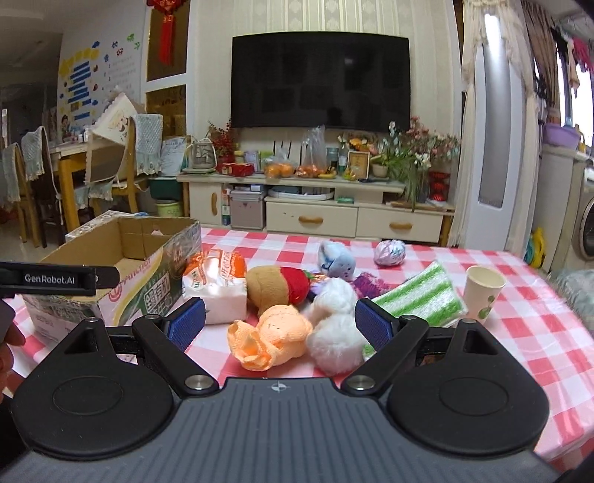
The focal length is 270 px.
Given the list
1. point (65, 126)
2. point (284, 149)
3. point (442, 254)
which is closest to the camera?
point (442, 254)

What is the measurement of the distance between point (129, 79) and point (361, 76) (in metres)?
1.868

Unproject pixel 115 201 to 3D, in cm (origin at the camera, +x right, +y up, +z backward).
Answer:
(-126.7, 26.0, -182.0)

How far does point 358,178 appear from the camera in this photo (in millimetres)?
1371

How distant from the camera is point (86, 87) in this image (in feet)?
6.549

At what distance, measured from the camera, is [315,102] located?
4.816ft

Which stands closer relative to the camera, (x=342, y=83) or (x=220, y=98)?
(x=342, y=83)

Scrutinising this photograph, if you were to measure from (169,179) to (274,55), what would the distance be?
1024 millimetres

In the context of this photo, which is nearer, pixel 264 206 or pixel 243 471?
pixel 243 471

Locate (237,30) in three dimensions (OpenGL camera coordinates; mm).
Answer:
(-305, 1387, -1486)

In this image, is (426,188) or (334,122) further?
(334,122)

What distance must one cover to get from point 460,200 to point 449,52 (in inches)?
36.09

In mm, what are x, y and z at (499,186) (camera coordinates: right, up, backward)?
(1034, 235, -1012)

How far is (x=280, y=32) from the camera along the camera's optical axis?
138.1 centimetres

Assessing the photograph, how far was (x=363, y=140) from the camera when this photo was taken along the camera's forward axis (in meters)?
1.473

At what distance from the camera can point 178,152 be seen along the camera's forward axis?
5.849ft

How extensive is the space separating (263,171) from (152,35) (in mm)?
1575

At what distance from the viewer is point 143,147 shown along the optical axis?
1.581 meters

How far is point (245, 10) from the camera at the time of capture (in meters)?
1.428

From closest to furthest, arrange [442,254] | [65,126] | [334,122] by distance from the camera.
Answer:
[442,254]
[334,122]
[65,126]

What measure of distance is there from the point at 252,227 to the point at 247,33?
51.19 inches

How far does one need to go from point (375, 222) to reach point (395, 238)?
0.138 m

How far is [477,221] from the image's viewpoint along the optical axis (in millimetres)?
1119
